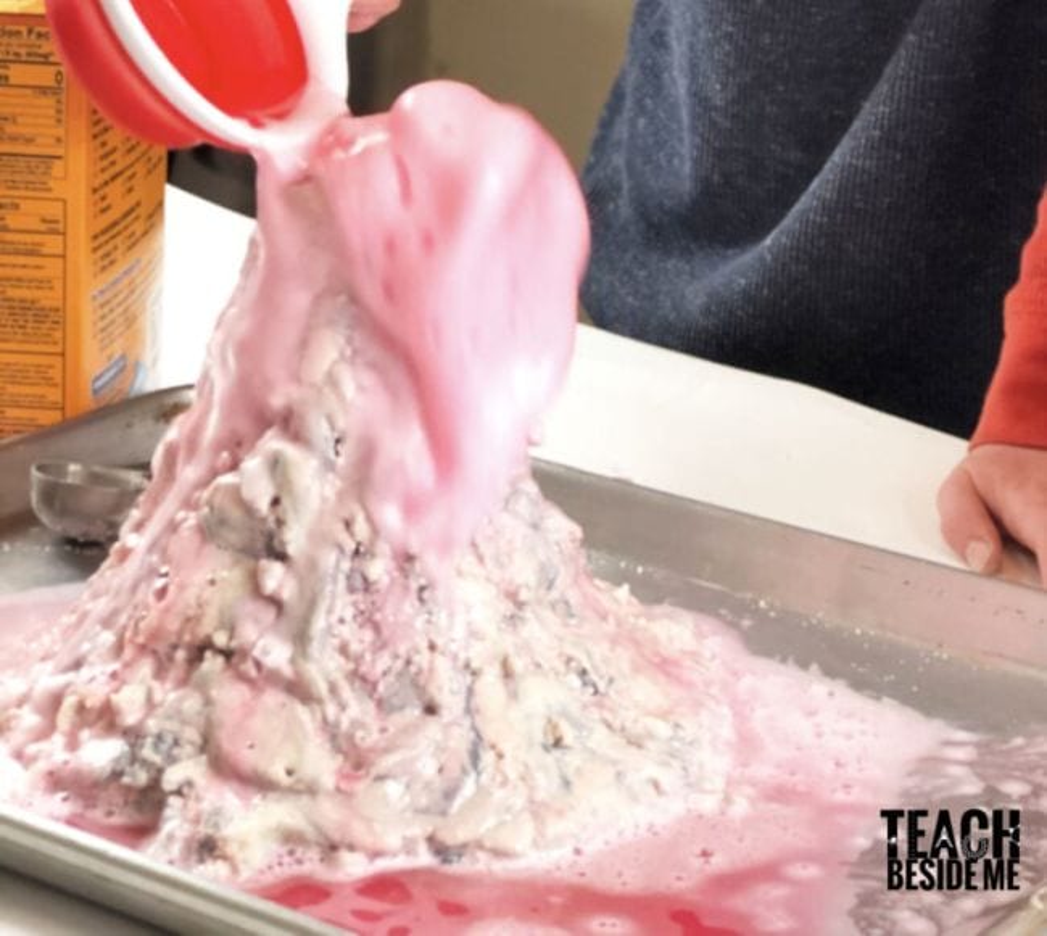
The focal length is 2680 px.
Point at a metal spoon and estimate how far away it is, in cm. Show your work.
Location: (84, 498)
Endpoints: (31, 496), (137, 498)
Apparent span = √((137 - 31)² + (498 - 496)²) = 106 px
True span ≈ 4.3 cm
Distance = focal length · true span / apparent span = 2680 · 4.3 / 106 = 108.7 cm
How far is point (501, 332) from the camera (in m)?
0.92
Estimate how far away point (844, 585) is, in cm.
109.1
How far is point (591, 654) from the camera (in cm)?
96.9
